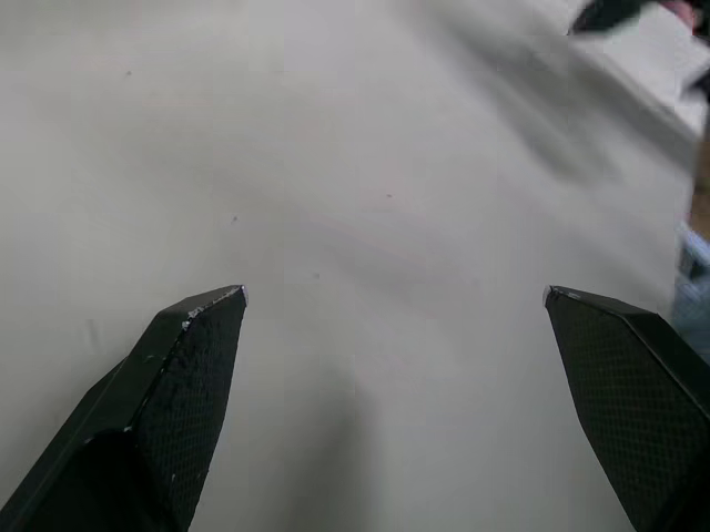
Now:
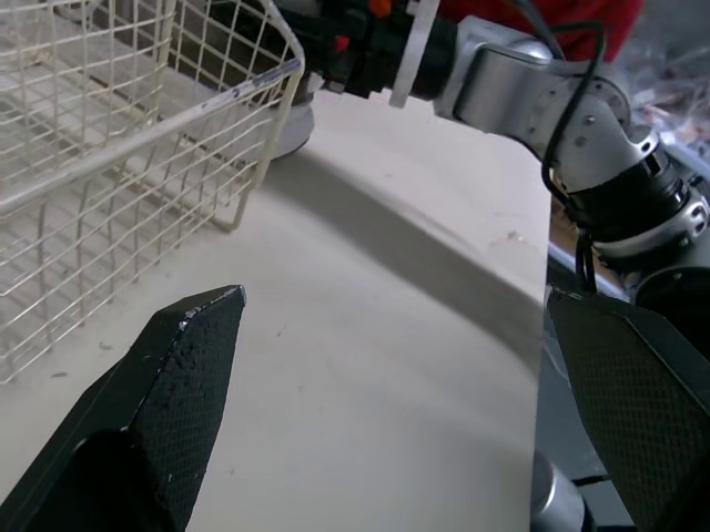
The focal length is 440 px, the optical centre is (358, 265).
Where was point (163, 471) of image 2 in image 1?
on the gripper
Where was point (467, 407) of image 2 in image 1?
[612, 226]
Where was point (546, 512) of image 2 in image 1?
hidden
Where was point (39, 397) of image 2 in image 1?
[216, 80]
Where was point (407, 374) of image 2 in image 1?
[554, 178]
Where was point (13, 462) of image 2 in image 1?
[198, 122]
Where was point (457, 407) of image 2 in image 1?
[602, 222]
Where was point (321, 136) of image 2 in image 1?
out of view
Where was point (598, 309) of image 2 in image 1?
on the gripper
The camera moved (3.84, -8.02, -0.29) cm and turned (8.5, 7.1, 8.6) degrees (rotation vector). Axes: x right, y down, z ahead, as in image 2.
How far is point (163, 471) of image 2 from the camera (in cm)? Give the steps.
Same point in image 1: it moves with the camera, so can't triangulate
Depth ≈ 6.3 cm
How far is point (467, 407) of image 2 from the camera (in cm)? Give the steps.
Same point in image 1: (612, 226)
Lens distortion: small
With the camera's turn undone = (612, 226) rotated by (-8.5, -7.1, -8.6) degrees = (539, 260)
Disparity in y = 260 - 407 = -147 px
Pixels from centre = 260 - 265 = -5 px
Depth = (focal length · move down - pixels from centre · move ahead) / disparity = (440 · (-8.02) - (-5) · (-0.29)) / (-147) = (-3528.8 - 1.45) / (-147) = -3530.25 / (-147) = 24.0 cm
